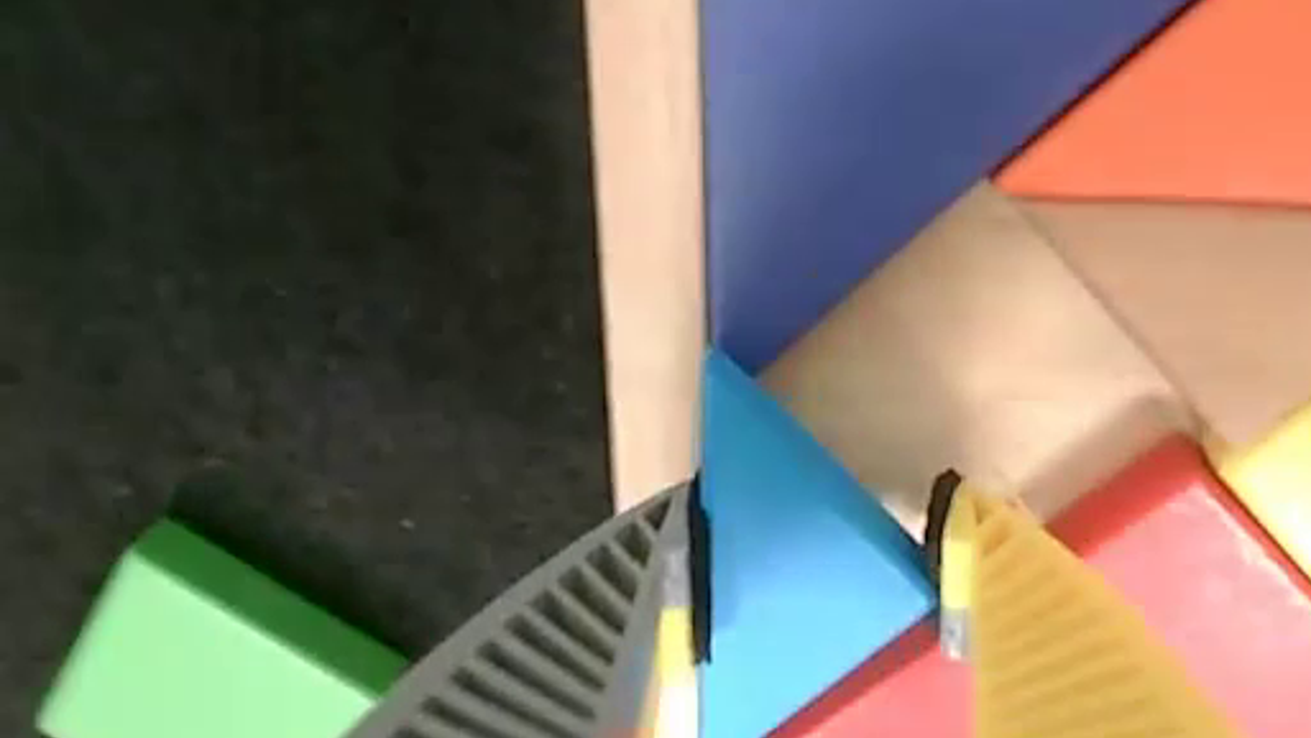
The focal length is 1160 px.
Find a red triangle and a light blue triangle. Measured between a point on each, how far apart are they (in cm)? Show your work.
Red triangle: pixel (1294, 672), depth ≈ 12.6 cm
Light blue triangle: pixel (780, 565), depth ≈ 11.4 cm
Offset in the image plane ≈ 5.7 cm
Depth offset = 12.6 − 11.4 = 1.2 cm
Straight-line distance = √(offset in the image plane² + depth offset²) = √(5.7² + 1.2²) = 5.8 cm
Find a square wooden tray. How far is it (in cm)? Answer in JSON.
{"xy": [640, 134], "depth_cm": 11.2}
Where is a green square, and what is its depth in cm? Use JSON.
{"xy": [190, 677], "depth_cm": 14.2}
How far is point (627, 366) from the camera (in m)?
0.122
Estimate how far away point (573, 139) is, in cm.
11.9
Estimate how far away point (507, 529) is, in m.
0.139
